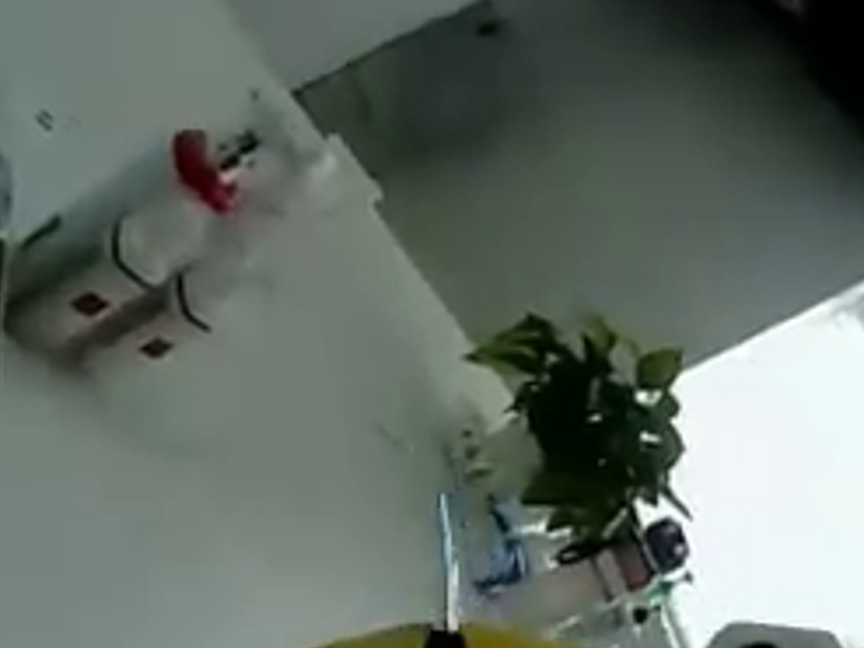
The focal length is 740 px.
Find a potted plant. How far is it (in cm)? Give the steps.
Location: (592, 397)
Opposite edges: (501, 431), (676, 424)
Size in the image = √((676 - 501)² + (431 - 424)²) = 175 px
Actual size ≈ 26.4 cm
Depth = focal length × actual size / size in the image = 740 × 26.4 / 175 = 111.6 cm
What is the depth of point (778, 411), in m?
2.323
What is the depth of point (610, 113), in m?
3.094
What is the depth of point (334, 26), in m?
2.766
